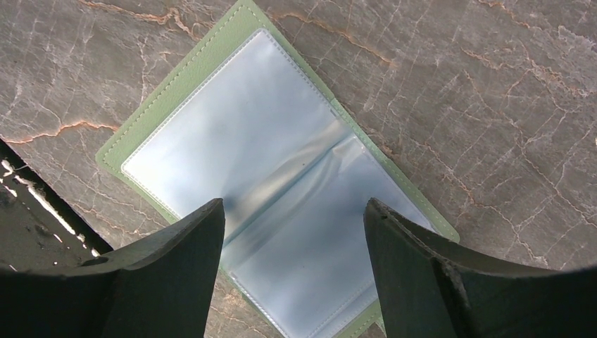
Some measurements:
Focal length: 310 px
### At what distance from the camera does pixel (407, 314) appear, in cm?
9.2 cm

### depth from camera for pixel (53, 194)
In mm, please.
162 mm

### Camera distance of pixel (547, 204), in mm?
158 mm

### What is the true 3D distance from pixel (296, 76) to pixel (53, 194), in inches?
5.6 in

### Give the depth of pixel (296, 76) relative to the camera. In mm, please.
152 mm

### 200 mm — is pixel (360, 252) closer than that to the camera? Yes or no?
yes

